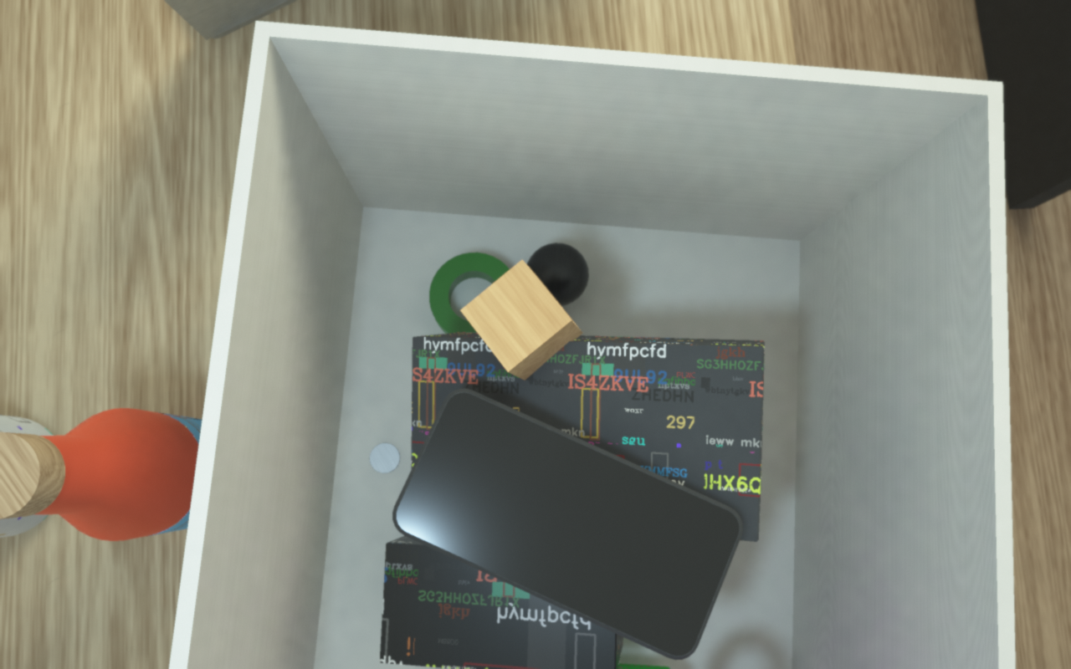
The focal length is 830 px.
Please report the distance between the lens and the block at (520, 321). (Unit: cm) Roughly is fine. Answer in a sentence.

The block at (520, 321) sits 36 centimeters from the camera.

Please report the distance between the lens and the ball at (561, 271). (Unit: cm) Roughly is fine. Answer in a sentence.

The ball at (561, 271) sits 50 centimeters from the camera.

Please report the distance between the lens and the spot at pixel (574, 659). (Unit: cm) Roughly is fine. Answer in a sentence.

The spot at pixel (574, 659) sits 42 centimeters from the camera.

